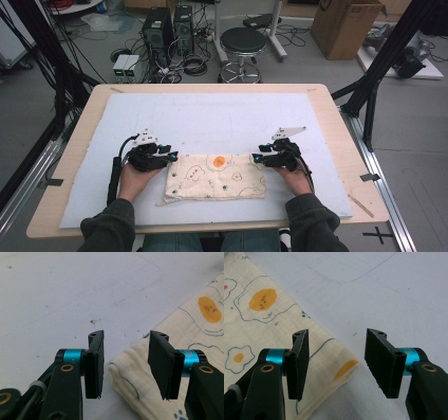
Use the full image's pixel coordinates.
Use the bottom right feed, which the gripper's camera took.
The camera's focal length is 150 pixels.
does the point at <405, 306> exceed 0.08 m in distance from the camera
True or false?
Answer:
True
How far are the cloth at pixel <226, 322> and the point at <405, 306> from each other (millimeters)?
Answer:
212 mm
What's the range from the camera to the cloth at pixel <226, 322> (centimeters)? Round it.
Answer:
18 cm
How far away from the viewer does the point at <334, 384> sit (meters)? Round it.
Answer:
0.11 m
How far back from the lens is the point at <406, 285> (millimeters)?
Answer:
186 mm
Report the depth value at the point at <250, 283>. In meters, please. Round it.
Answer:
0.21 m
